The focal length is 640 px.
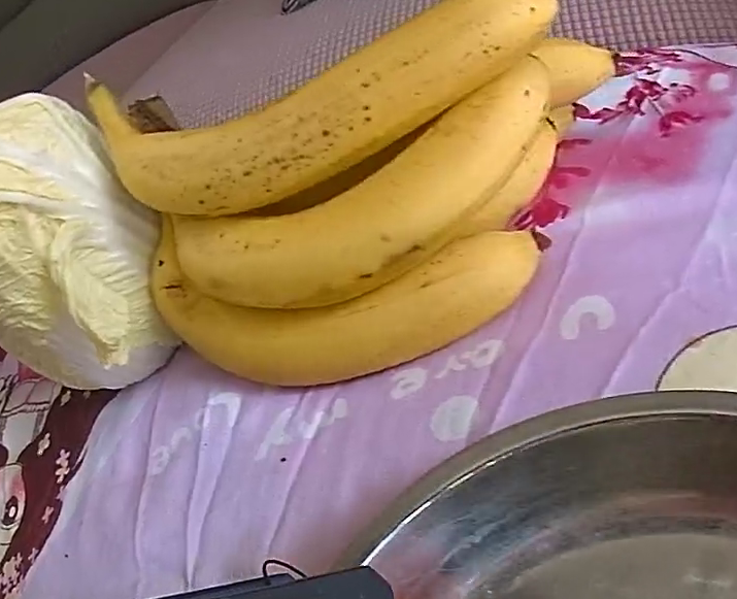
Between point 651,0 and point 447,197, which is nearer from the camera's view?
point 447,197

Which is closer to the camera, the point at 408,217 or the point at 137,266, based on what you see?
the point at 408,217

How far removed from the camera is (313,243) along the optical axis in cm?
23.6

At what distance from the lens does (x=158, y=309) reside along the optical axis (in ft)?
0.986

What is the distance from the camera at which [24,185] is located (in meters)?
0.230

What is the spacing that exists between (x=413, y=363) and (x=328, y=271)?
5.5cm

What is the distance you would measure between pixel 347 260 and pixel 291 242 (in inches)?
0.96

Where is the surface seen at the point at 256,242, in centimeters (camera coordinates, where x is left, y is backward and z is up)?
(4.4, -24.7, 2.4)

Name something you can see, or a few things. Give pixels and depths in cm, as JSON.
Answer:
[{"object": "pale yellow-white napa cabbage", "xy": [32, 248], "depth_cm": 24.1}]

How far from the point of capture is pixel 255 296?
0.818 ft

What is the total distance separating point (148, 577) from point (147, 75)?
64.3cm

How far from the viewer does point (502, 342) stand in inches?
9.45

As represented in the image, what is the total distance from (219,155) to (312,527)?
146mm

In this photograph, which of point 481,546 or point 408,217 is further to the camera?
point 408,217

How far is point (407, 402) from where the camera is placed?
9.54 inches

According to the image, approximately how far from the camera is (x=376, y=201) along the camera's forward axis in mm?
231

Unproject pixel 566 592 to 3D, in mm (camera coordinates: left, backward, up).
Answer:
(-59, -170, -88)

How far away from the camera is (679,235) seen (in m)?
0.232
